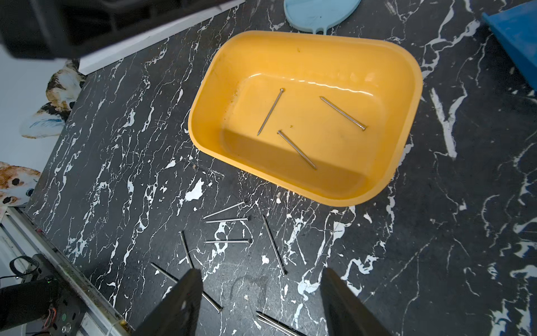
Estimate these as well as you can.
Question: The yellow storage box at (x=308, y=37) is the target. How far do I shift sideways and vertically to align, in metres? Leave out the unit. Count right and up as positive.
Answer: (+0.054, +0.119)

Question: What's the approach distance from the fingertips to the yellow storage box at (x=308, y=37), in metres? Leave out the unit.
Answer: 0.199

